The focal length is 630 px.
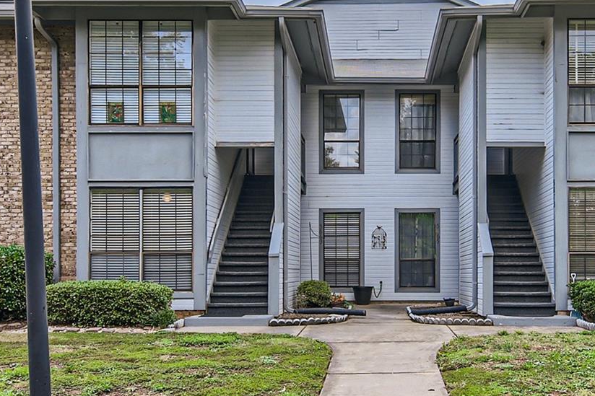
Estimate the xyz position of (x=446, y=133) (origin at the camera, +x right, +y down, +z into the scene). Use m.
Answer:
(3.57, -1.54, 14.53)

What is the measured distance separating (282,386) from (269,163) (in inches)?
382

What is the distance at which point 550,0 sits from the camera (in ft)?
33.1

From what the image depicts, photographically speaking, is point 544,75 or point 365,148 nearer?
point 544,75

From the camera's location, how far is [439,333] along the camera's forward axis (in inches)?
374

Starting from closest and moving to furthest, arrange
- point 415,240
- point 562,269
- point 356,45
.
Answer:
point 562,269 < point 415,240 < point 356,45

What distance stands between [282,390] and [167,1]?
7.49 meters

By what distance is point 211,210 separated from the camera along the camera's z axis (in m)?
12.1

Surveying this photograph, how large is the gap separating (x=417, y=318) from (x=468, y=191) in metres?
2.84

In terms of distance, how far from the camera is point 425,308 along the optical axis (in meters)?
12.7

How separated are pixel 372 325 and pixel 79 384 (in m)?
5.48

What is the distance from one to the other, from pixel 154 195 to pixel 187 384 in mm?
5963

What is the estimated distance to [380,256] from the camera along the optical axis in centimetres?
1460

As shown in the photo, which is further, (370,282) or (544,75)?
(370,282)

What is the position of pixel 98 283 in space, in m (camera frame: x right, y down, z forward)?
(-3.10, 1.34, 10.69)

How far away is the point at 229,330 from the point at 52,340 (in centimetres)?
256

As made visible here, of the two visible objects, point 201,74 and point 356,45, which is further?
point 356,45

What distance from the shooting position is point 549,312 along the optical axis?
10769 mm

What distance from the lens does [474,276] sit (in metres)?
11.9

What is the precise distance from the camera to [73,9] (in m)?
11.4

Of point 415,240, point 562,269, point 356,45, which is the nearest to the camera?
point 562,269

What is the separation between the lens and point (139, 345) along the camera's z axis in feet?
27.9

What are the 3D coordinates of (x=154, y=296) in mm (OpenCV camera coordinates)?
(-2205, 1555, 10548)
